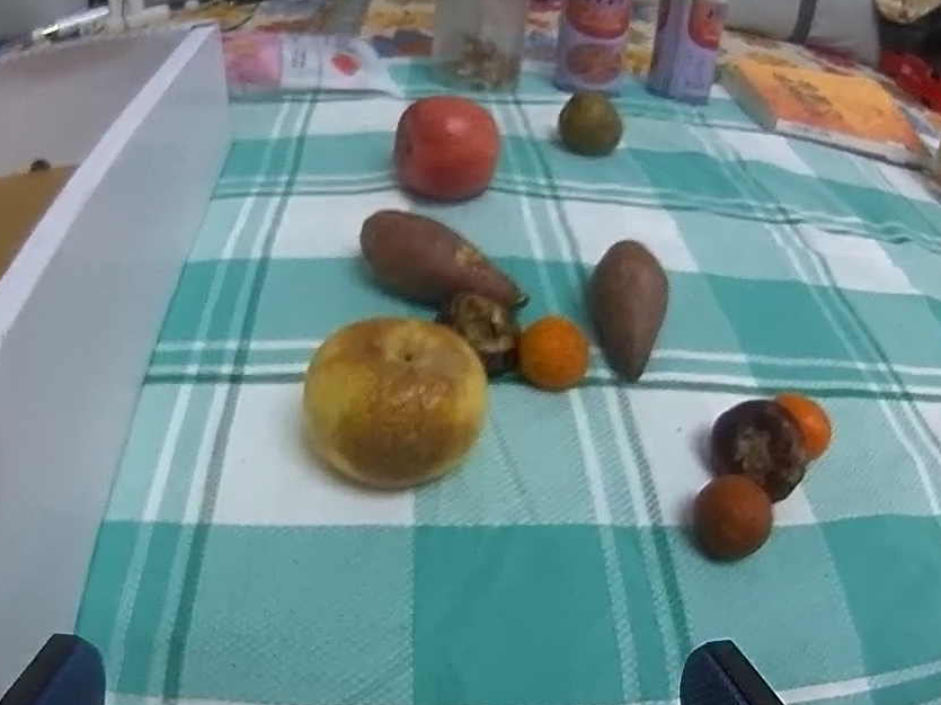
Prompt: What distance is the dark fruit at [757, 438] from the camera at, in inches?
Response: Around 9.9 in.

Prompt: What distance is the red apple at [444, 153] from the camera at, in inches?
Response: Around 15.0 in.

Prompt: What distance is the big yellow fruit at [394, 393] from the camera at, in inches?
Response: Around 9.3 in.

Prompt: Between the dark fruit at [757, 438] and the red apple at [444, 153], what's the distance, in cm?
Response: Around 24.2 cm.

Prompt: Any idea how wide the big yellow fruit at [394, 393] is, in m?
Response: Around 0.065 m.

